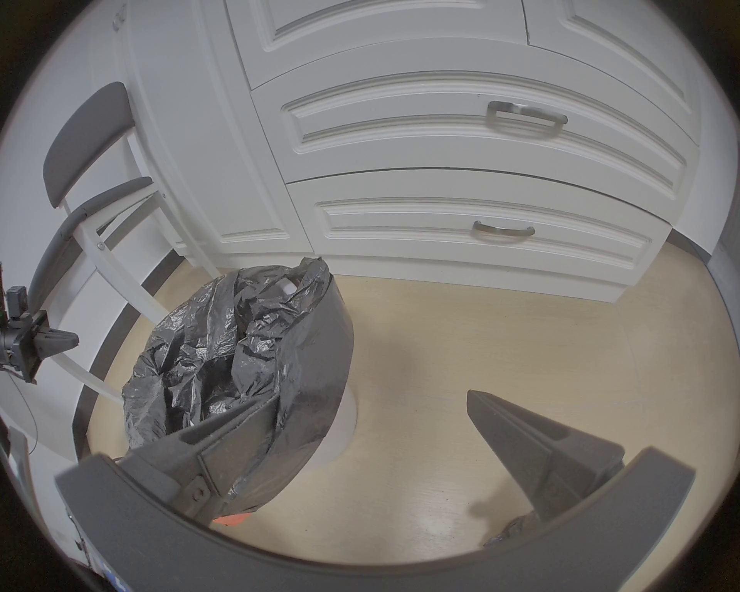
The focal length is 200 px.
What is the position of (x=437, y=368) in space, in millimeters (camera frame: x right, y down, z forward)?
(122, 128, 336)

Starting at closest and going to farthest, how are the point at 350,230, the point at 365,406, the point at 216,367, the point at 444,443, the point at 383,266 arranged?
the point at 216,367 → the point at 444,443 → the point at 365,406 → the point at 350,230 → the point at 383,266

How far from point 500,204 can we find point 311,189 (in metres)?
0.329

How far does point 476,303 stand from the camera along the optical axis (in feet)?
1.332

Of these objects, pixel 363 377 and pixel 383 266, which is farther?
pixel 383 266

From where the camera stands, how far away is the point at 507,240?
1.020 ft

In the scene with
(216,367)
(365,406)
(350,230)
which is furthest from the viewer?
(350,230)

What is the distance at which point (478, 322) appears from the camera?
14.84 inches

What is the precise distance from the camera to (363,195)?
0.327m

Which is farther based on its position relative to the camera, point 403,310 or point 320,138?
point 403,310

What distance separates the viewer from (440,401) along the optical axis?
11.75 inches

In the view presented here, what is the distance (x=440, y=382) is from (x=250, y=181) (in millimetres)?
541

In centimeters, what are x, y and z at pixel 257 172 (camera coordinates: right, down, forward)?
(-22.4, -24.8, 32.6)

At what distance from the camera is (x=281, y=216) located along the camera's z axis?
0.406 m

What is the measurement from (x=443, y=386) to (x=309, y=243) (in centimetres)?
41.4

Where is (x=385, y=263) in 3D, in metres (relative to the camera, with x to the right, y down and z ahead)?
(0.037, -0.075, 0.454)

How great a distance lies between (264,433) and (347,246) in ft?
1.307

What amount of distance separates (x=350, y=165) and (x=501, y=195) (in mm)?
243

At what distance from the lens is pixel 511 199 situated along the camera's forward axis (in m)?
0.253

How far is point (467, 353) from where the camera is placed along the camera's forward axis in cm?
34.2

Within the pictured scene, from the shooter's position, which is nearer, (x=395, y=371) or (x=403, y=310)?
(x=395, y=371)

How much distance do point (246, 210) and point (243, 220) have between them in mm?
43

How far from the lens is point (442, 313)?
1.334ft
